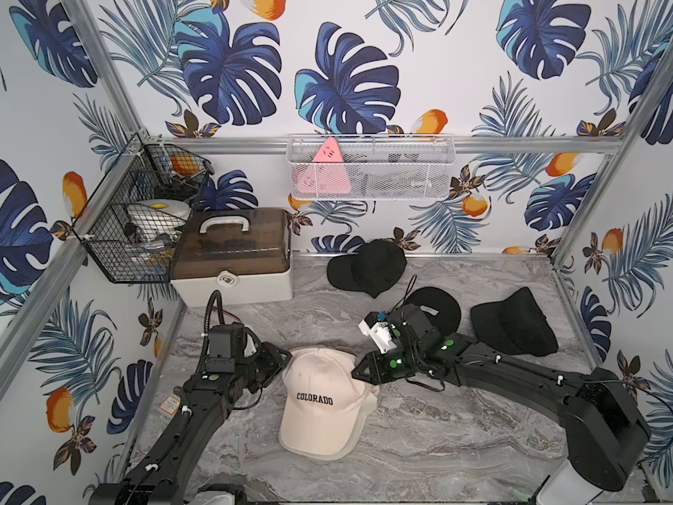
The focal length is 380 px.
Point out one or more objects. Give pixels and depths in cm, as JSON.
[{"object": "black cap at right", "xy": [517, 324], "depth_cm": 103.0}, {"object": "black wire basket", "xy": [135, 230], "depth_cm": 85.3}, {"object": "white bowl in basket", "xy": [164, 221], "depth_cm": 81.8}, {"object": "pink triangle card", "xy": [326, 174], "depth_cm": 90.5}, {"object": "white box brown lid", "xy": [224, 254], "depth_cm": 112.6}]
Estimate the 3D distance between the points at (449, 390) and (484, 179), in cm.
58.0
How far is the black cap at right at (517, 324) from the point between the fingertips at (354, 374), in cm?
49.4
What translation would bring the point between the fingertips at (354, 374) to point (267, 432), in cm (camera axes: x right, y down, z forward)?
-20.3, 14.6, 5.4
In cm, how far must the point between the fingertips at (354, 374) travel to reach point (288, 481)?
26.9
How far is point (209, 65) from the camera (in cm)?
81.8
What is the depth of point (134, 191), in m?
0.941
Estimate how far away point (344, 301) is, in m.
1.131
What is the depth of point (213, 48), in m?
0.792
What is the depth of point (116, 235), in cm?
80.8
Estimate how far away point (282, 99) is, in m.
0.874
